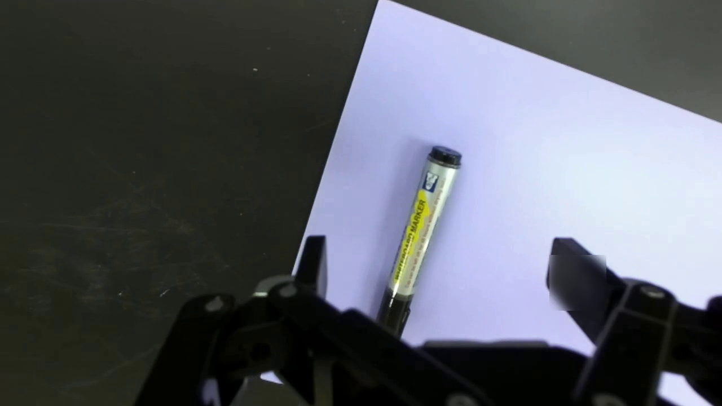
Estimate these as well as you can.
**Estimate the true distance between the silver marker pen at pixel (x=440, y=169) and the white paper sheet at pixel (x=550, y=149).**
6.6 cm

